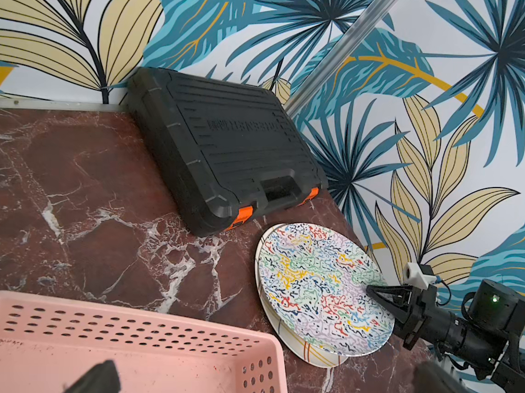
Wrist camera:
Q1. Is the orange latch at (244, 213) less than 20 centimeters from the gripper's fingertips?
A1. no

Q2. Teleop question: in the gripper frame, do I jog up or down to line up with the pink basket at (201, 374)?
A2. down

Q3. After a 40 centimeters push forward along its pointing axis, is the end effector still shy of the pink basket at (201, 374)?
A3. no

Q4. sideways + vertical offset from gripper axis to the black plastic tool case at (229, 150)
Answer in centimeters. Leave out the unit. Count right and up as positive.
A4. [-5.8, -7.8]

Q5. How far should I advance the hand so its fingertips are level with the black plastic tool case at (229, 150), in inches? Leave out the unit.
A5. 17.3

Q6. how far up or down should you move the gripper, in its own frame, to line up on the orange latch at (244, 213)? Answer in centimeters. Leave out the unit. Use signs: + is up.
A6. -15.1

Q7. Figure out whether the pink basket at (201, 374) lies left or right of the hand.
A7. left

